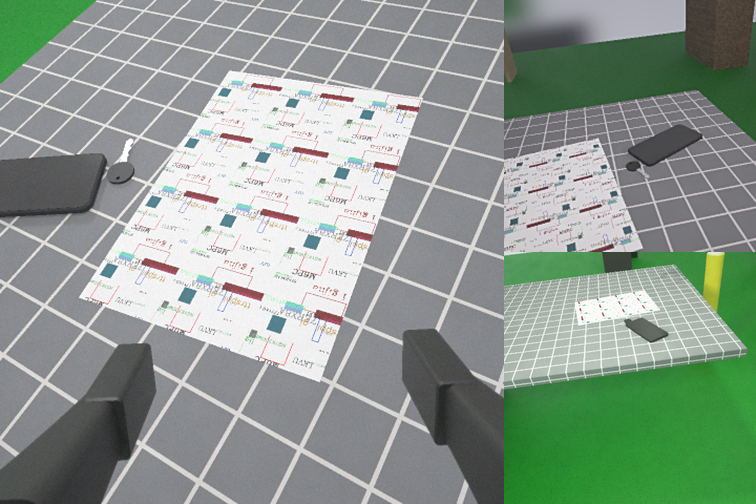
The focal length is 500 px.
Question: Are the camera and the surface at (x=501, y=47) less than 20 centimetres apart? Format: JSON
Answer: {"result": false}

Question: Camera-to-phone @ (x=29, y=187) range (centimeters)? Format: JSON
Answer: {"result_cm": 48.7}

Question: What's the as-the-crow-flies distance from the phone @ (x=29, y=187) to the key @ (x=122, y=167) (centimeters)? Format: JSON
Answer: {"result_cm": 9.1}

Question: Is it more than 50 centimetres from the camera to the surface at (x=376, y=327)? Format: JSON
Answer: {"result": false}

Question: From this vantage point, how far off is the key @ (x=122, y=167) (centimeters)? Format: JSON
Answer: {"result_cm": 48.8}

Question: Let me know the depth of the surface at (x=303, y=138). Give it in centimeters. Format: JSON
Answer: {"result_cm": 47.1}

